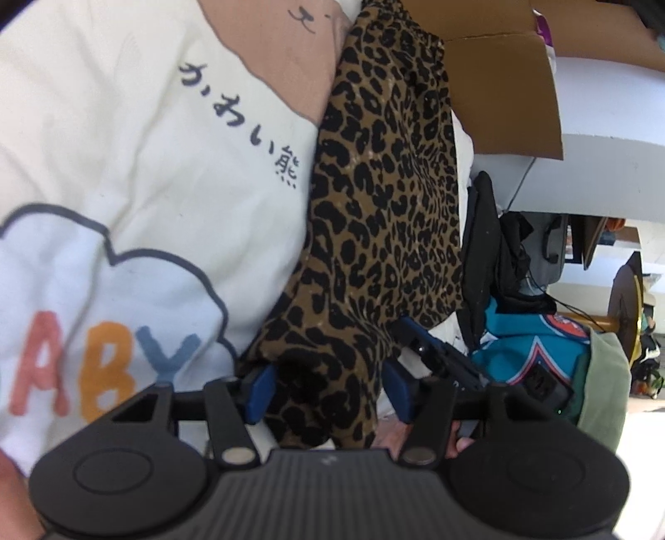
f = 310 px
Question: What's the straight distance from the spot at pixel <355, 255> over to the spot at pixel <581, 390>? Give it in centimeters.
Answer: roughly 51.2 cm

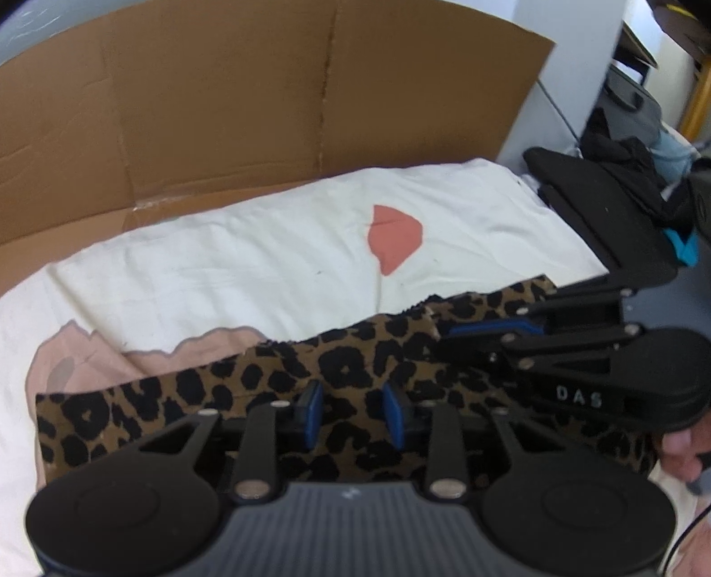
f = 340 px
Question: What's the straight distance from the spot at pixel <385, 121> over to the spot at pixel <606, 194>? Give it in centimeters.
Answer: roughly 33.2 cm

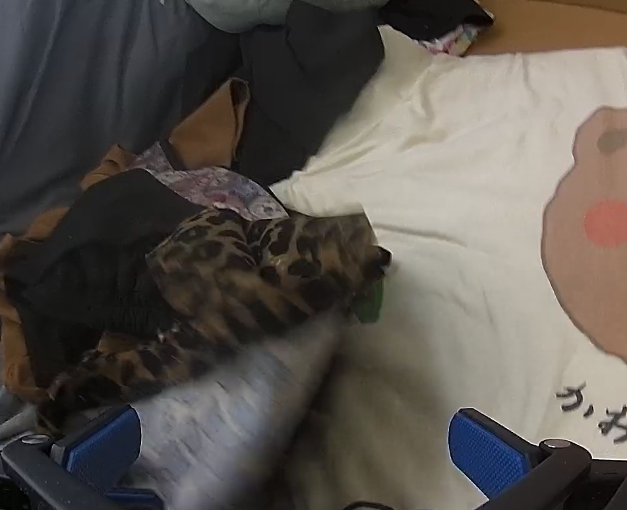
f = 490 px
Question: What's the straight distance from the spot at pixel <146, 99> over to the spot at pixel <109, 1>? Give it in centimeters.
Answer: roughly 15.9 cm

